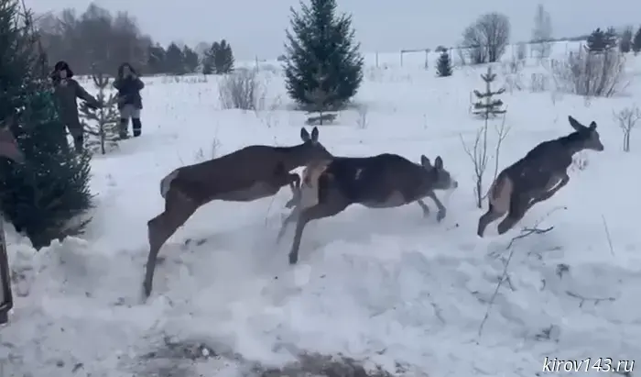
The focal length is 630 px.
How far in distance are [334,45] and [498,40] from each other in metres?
23.7

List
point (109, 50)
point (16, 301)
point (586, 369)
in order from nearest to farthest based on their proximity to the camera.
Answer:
point (586, 369) < point (16, 301) < point (109, 50)

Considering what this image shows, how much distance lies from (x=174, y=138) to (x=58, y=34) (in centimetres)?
1606

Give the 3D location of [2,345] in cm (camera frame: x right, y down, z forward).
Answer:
(-221, 109, 437)

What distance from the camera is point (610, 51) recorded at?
17.7 meters

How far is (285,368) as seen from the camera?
406 cm

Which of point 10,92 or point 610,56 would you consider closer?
point 10,92

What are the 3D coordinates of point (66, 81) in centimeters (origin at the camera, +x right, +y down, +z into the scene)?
(-383, -161, 946)

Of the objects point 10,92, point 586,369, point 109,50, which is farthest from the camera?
point 109,50

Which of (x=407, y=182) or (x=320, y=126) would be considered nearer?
(x=407, y=182)

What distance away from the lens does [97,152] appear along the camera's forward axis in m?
10.6

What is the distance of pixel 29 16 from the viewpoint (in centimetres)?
644

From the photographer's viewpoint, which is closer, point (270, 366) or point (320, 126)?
point (270, 366)

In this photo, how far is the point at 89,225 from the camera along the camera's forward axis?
651cm

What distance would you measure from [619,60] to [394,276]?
15624 mm

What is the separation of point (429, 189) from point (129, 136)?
25.7 ft

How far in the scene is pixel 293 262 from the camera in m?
5.27

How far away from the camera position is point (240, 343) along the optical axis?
432 centimetres

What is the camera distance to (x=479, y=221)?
5.60m

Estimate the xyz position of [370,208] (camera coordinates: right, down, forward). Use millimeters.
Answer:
(481, 194, 6055)

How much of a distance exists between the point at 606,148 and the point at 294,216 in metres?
5.51

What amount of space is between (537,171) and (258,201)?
273 centimetres

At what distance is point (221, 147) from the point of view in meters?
9.42
